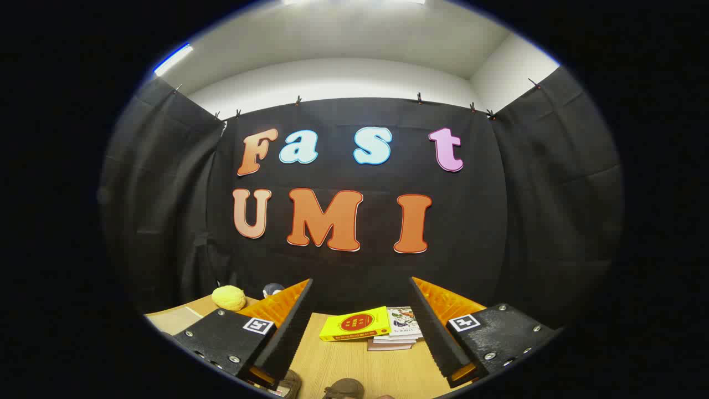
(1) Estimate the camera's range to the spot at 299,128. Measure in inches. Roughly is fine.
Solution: The depth at the spot at 299,128 is 38 inches.
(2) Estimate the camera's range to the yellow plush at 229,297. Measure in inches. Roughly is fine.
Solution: The depth at the yellow plush at 229,297 is 21 inches.
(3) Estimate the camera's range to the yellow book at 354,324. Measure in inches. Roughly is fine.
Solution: The depth at the yellow book at 354,324 is 21 inches.
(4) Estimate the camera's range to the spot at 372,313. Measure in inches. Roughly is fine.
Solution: The depth at the spot at 372,313 is 23 inches.
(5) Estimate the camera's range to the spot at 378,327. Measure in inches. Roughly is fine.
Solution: The depth at the spot at 378,327 is 19 inches.
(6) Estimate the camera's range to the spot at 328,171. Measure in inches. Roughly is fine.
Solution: The depth at the spot at 328,171 is 35 inches.
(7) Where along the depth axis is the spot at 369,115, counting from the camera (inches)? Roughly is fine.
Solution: The range from the camera to the spot at 369,115 is 36 inches.
